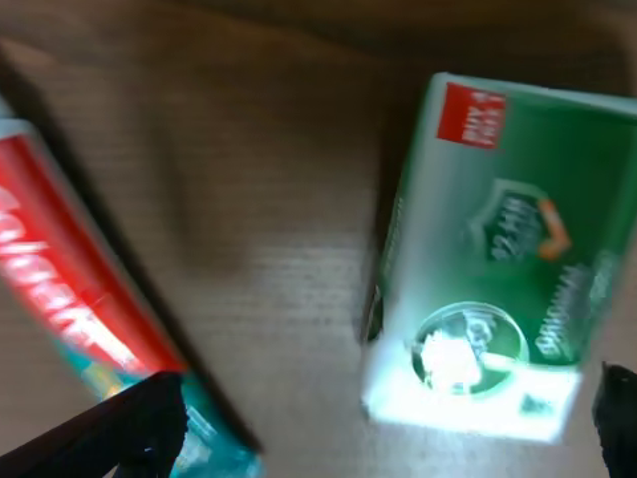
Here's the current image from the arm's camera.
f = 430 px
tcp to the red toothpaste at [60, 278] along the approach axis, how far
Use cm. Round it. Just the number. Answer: 2
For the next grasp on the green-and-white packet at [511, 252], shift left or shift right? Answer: right
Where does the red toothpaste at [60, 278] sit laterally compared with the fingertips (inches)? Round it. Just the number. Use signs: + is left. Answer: +3
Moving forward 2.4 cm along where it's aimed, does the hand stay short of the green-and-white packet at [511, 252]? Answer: no
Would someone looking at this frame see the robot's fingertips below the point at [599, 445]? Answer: no
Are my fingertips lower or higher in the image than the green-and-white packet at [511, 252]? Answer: lower
